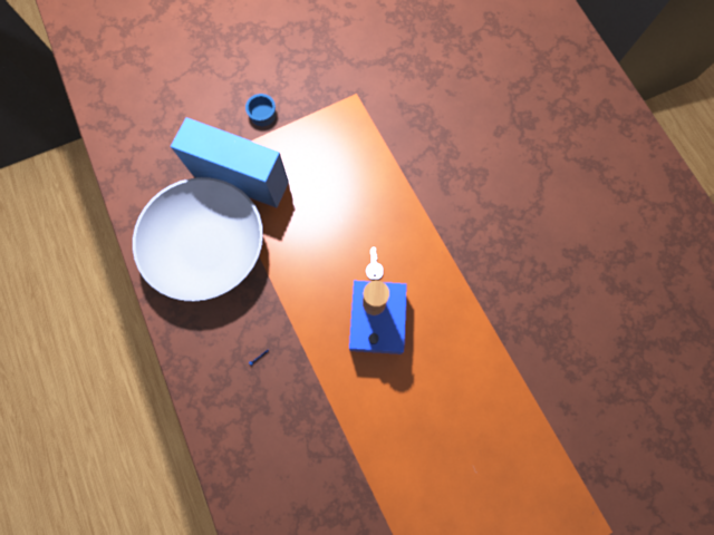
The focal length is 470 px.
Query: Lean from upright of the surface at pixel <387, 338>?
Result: 90 deg
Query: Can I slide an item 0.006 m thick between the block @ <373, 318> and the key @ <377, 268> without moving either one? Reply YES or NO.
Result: YES
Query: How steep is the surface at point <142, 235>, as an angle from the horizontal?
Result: 65 deg
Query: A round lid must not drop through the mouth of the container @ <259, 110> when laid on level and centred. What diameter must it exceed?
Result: 0.033 m
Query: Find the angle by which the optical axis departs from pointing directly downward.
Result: 14 deg
